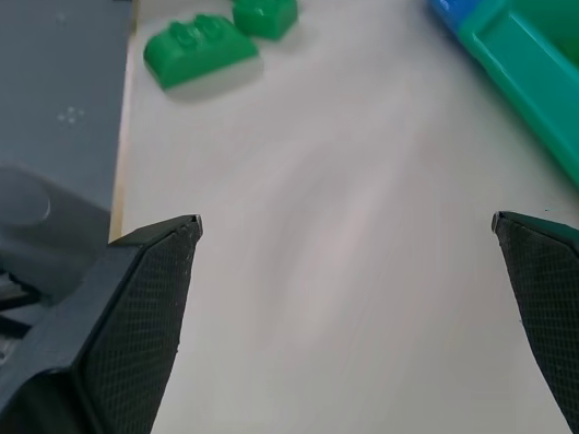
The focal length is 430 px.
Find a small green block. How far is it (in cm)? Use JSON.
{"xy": [188, 50], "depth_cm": 24.0}
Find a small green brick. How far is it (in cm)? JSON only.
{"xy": [266, 12], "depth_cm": 26.7}
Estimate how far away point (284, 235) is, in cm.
18.9
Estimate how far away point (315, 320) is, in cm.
16.5
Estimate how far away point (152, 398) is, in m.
0.072
